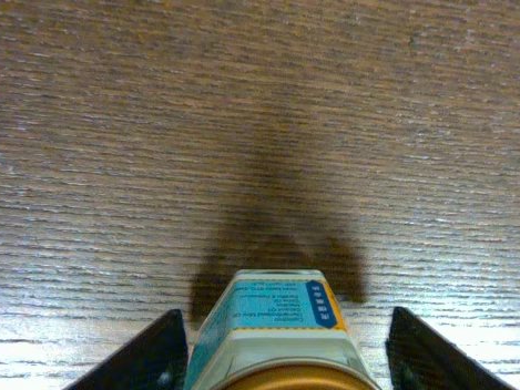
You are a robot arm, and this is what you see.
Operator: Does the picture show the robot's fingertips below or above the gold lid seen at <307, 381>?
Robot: above
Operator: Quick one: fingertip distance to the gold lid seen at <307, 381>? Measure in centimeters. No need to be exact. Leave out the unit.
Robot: 4
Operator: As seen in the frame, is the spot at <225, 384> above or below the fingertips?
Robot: below
